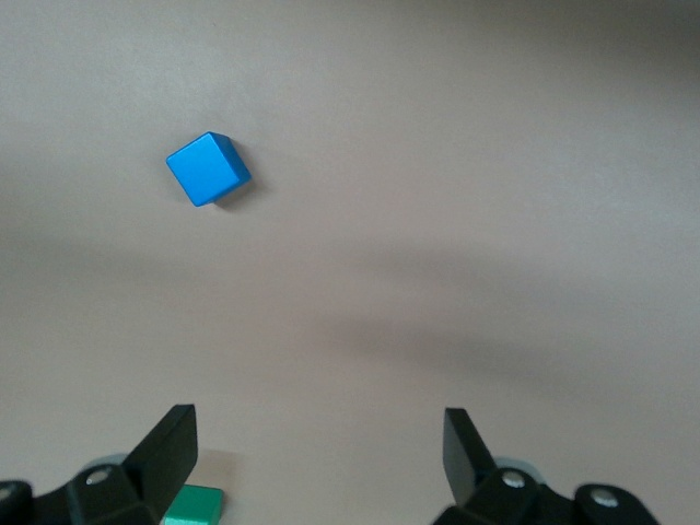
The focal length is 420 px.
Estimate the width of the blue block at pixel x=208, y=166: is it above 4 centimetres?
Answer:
yes
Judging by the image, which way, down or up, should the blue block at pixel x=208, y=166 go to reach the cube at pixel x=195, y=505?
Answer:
down
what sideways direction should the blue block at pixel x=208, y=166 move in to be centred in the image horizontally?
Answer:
right
